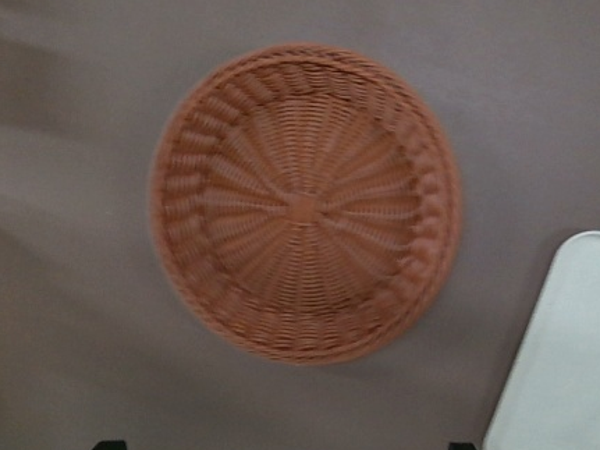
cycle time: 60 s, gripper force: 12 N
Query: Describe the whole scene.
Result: A round, reddish-brown woven basket sits on a plain grey-brown surface, seen from above with nothing in it. Part of a pale, flat object with a rounded corner shows at the lower right. Two small dark tips poke in at the bottom edge, probably parts of the gripper.
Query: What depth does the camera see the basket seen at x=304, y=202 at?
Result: 53.3 cm
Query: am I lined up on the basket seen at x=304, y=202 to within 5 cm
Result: no
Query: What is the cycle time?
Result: 60 s
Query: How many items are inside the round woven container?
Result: None, it's empty
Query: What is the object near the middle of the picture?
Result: A round woven basket
